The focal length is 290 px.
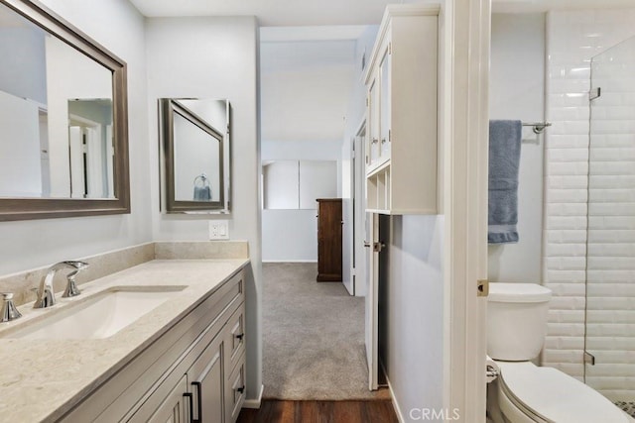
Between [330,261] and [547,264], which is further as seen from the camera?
[330,261]

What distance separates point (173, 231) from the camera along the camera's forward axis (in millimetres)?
1814

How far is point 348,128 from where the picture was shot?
4238 millimetres

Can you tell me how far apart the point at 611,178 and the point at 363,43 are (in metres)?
2.11

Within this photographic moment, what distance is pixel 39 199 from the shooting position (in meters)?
1.05

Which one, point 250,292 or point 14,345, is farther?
point 250,292

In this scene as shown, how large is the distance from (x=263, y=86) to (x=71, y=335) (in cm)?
345

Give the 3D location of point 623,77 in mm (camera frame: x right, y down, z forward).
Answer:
(1745, -763, 1652)

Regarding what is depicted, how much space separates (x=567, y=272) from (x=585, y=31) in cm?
142

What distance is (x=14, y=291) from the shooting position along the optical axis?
0.95 meters

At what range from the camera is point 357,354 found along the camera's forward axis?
2.38 m

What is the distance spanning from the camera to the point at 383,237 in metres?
2.13

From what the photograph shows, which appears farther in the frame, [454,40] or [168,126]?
[168,126]

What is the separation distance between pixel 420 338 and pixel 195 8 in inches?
84.9

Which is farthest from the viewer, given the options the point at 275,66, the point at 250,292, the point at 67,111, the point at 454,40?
the point at 275,66

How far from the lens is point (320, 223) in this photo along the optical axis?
4.62 m

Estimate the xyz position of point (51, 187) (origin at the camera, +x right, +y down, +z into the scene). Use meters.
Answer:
(-1.01, -0.09, 1.10)

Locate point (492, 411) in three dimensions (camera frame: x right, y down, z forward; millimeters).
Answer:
(854, 978, 1414)

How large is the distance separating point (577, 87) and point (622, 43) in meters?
0.31

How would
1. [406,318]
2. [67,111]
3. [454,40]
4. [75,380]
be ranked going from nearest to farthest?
1. [75,380]
2. [454,40]
3. [67,111]
4. [406,318]

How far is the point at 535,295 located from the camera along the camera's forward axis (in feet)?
5.03

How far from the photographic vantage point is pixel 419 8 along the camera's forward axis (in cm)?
107

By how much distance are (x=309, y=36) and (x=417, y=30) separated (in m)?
1.95
